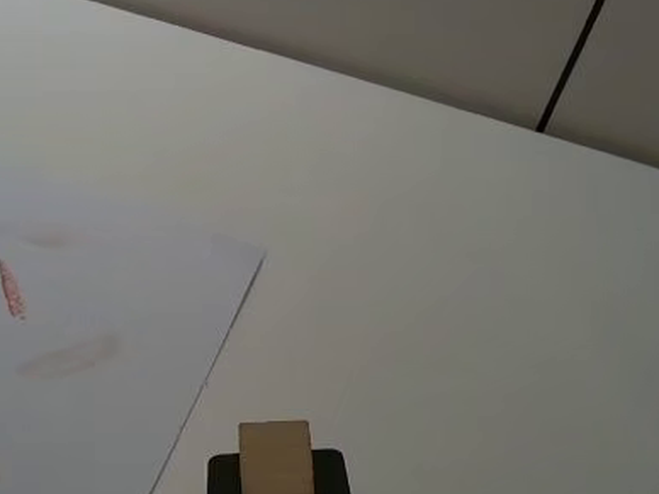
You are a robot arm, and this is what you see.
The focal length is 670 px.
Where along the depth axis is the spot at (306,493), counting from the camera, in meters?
0.155 metres
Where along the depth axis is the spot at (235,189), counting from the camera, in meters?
0.356 metres
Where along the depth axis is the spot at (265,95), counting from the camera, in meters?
0.410 metres
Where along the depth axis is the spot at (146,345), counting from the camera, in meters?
0.285 metres
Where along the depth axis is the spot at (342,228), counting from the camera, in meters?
0.349 metres
